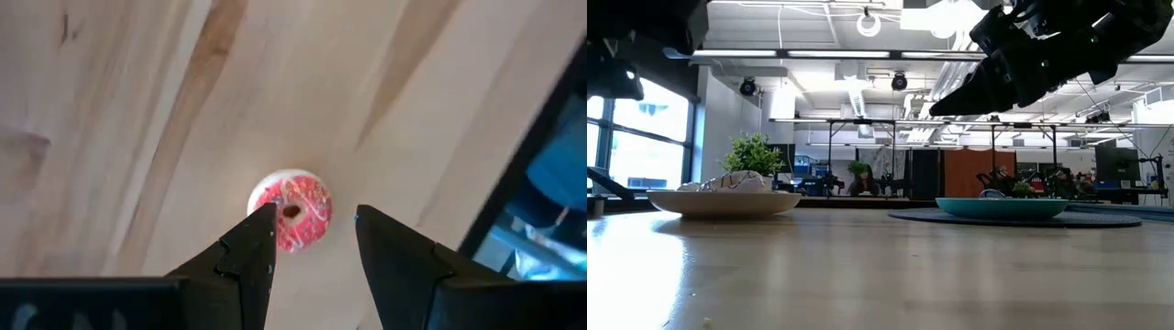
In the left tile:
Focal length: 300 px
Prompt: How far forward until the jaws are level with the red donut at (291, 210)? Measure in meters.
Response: 0.06 meters

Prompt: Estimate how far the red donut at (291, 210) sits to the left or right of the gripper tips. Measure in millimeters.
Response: left by 13 millimeters

